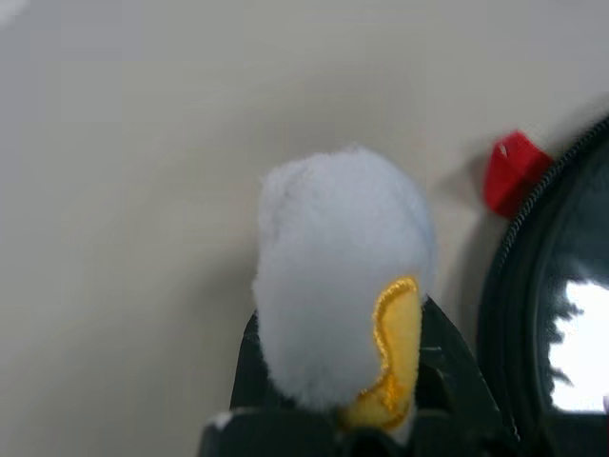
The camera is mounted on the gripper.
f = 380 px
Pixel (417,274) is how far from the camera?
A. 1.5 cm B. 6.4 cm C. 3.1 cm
B.

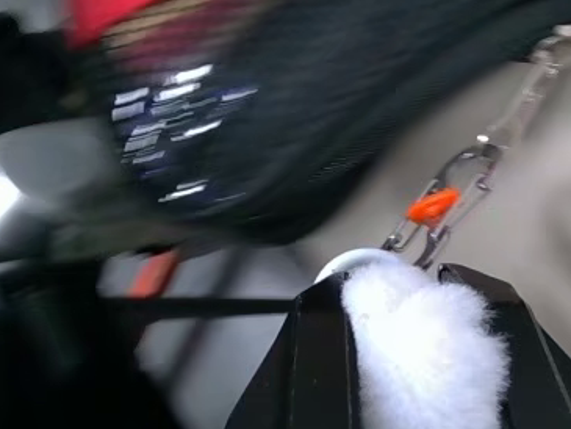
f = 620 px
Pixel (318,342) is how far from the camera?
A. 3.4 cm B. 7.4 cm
B.

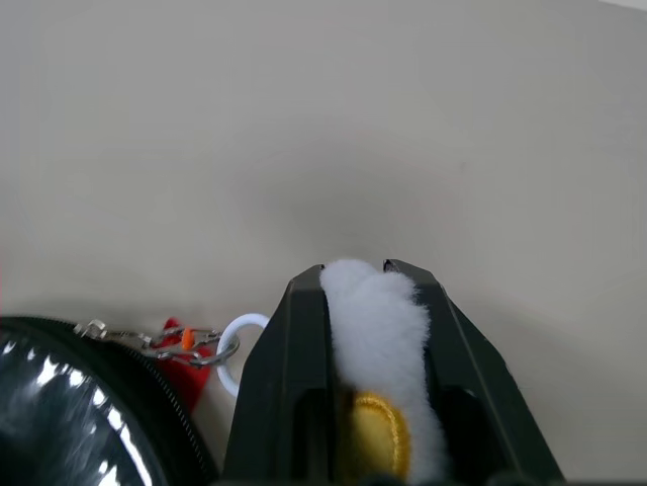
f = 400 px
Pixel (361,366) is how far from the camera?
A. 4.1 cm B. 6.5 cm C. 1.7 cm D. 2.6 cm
B.

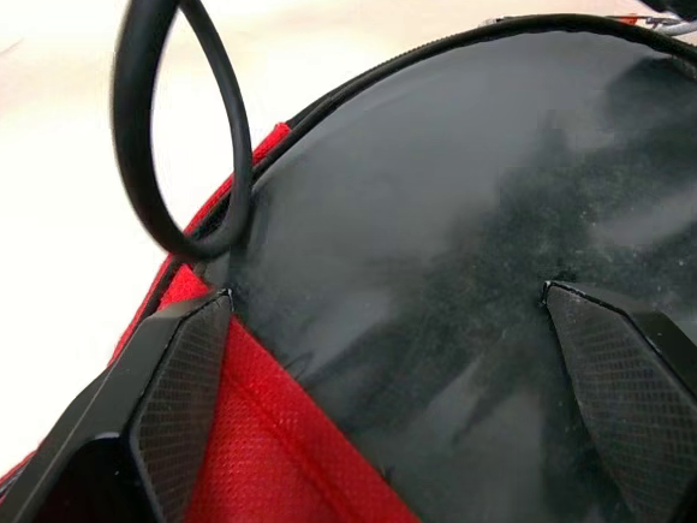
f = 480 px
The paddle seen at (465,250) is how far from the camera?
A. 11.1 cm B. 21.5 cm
A.

